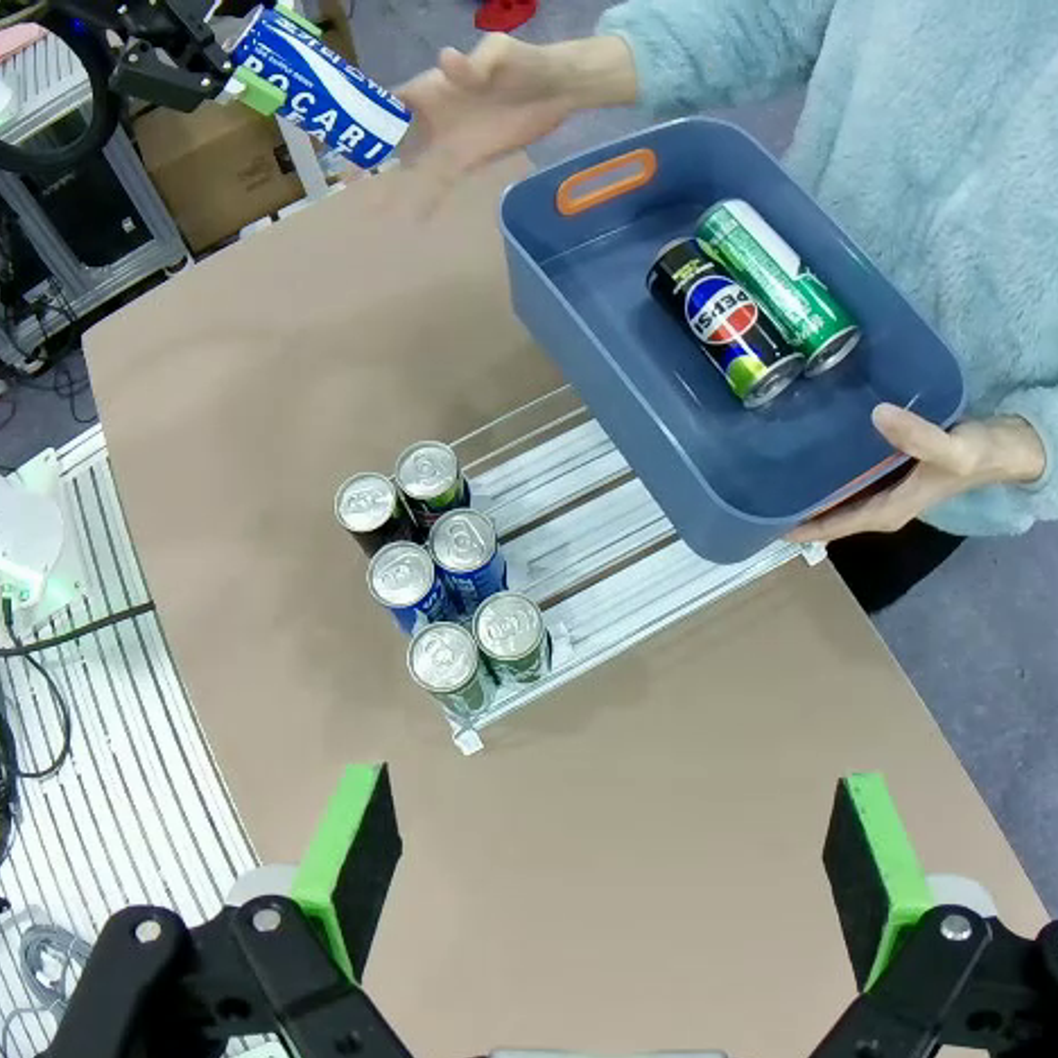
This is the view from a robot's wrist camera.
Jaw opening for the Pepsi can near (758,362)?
4.4 cm.
